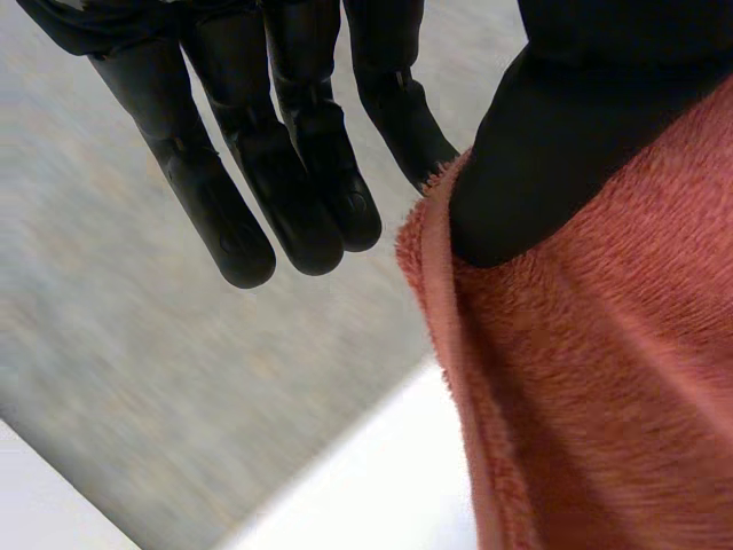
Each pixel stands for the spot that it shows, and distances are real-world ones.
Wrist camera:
How much distance lies between pixel column 36, row 86 and pixel column 28, row 173, point to point? Answer: roughly 10.0 centimeters
Pixel column 36, row 86 — depth? Answer: Somewhere near 51.0 centimeters.
Report the depth value at pixel column 28, row 173. Answer: Approximately 51.3 centimeters.
Need depth of pixel column 420, row 416 from the camera. Answer: About 52.6 centimeters from the camera.
Tell me if pixel column 408, row 188 is nearer to the camera than 40 centimeters. Answer yes or no. Answer: no
Estimate the real-world distance between pixel column 408, row 188 and pixel column 127, row 142. Answer: Best guess: 35.4 centimeters.
Estimate the camera's range to pixel column 87, row 284. Answer: The camera is 53.2 centimeters from pixel column 87, row 284.
